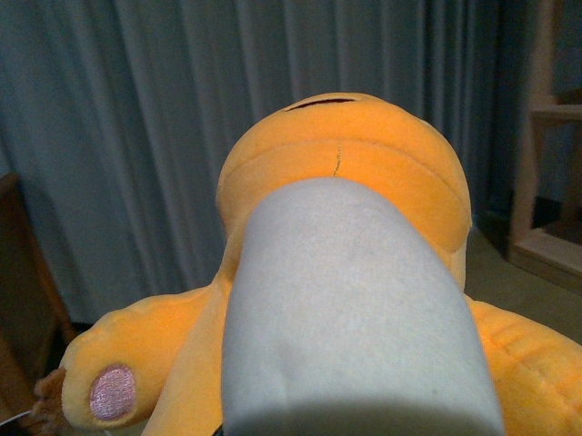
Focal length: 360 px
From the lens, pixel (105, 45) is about 83 centimetres away.
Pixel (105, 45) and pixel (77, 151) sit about 27 centimetres from each other.
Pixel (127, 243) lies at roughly 102 centimetres from the camera.
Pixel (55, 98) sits 87 centimetres from the camera.
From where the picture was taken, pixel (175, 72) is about 88 centimetres away.
